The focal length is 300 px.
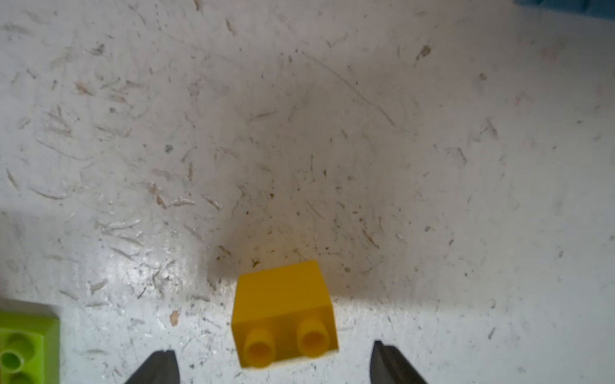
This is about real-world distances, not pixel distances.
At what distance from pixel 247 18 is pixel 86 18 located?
0.174 ft

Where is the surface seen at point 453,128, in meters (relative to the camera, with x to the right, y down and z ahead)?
(0.054, -0.022, 0.122)

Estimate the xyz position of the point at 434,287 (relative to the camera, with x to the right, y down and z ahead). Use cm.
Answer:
(5.3, 3.8, 13.5)

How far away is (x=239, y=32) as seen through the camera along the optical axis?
101mm

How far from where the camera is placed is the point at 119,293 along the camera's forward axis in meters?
0.111

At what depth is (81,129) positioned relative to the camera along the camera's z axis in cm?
9.7

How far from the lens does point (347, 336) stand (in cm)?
13.3

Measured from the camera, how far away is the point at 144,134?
101 millimetres

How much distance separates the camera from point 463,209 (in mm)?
130

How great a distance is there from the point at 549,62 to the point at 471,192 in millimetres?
51

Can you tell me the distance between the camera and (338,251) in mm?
125

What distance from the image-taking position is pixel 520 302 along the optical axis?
14.4 cm

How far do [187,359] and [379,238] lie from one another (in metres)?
0.094

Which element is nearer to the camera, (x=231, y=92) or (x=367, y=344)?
(x=231, y=92)

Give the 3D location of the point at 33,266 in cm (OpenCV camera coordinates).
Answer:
(-10.5, 2.7, 10.2)

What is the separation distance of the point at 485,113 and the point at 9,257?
187 mm

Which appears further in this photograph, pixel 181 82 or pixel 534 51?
pixel 534 51

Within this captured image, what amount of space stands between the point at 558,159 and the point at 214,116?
0.136 metres

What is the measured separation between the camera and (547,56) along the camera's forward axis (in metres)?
0.123

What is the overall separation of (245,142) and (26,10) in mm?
81
